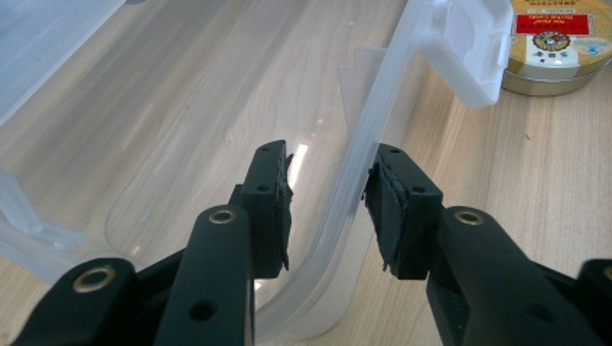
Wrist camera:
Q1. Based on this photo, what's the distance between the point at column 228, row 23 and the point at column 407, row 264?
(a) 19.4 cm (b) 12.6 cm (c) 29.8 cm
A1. c

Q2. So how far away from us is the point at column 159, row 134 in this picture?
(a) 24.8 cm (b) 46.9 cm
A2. a

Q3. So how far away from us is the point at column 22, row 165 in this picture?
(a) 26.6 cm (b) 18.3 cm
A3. a

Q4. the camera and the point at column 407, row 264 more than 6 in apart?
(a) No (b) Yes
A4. a

